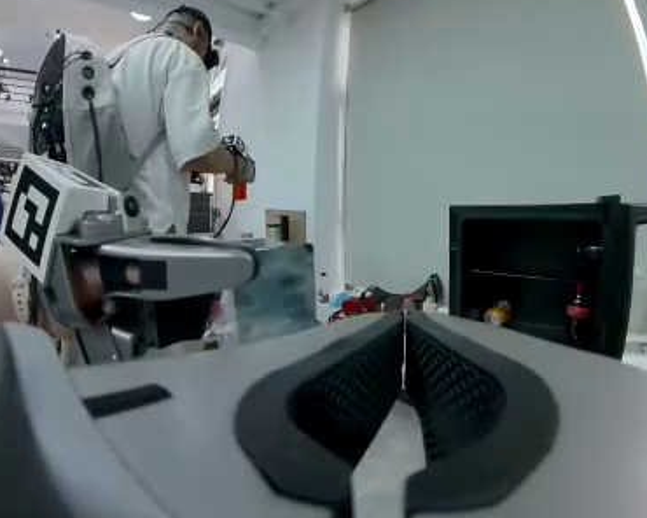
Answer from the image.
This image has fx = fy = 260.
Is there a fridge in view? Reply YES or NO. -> YES
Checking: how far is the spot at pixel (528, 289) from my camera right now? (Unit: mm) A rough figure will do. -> about 671 millimetres
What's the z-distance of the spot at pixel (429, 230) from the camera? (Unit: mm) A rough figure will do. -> about 1284 millimetres
